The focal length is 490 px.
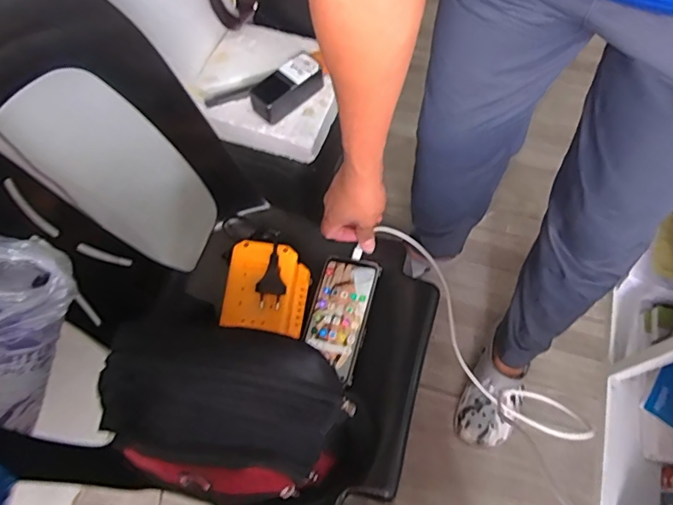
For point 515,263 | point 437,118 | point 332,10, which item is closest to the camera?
point 332,10

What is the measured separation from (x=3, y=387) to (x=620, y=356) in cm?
101.6

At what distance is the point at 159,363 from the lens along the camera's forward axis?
1.340 ft

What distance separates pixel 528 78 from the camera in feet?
1.824

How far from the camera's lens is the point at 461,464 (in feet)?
3.037

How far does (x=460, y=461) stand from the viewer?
3.045ft

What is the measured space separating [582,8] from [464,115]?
7.18 inches

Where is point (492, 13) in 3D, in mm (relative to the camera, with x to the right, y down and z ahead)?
(163, -250, 501)

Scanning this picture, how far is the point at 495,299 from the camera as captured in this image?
3.444ft

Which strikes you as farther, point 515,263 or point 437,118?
point 515,263

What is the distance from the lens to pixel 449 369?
39.72 inches

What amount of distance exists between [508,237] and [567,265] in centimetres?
44.9

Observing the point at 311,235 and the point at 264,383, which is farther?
the point at 311,235

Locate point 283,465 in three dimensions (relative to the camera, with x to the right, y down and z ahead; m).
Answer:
(-0.043, 0.177, 0.410)

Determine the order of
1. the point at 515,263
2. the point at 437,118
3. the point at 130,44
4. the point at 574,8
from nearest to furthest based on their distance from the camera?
the point at 574,8 → the point at 130,44 → the point at 437,118 → the point at 515,263

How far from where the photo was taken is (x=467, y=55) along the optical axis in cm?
54.4

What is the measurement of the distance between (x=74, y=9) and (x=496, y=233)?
3.040 feet

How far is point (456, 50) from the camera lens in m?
0.544

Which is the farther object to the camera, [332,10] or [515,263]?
[515,263]

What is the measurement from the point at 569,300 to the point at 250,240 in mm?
487

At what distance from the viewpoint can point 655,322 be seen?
949 millimetres

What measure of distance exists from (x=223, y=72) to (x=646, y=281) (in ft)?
3.100

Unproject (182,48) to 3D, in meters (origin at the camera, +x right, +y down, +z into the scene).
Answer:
(-0.258, -0.345, 0.846)
